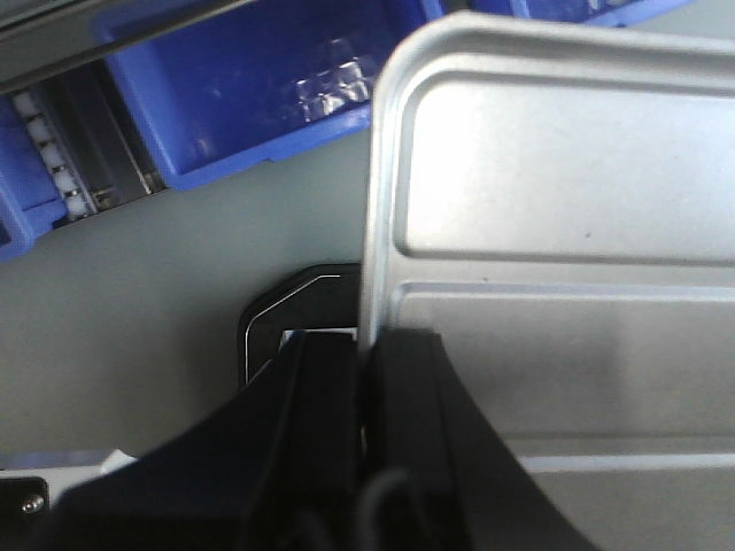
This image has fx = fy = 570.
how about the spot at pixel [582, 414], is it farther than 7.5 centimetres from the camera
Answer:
Yes.
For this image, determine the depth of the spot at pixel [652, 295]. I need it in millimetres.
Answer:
152 millimetres.
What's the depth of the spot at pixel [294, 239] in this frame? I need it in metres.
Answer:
0.949 metres.
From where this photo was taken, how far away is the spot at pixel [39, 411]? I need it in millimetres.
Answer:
1043 millimetres.
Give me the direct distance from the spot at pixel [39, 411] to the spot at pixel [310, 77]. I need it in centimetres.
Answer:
79.2 centimetres.
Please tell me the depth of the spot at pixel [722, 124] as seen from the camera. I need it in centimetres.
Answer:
14.4 centimetres.
